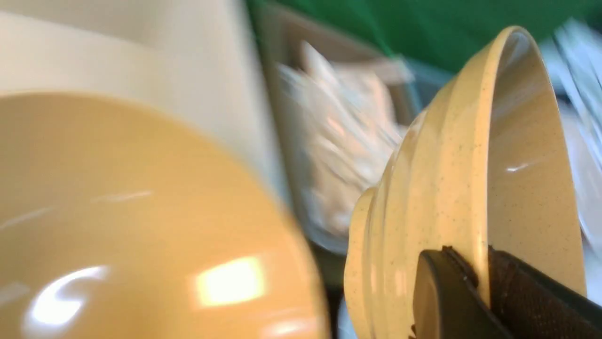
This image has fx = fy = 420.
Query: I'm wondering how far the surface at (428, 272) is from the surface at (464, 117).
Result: 4.5 centimetres
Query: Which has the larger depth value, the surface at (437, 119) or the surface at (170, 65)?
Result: the surface at (170, 65)
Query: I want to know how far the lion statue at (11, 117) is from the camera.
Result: no lion statue in view
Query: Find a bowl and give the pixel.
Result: (437, 179)
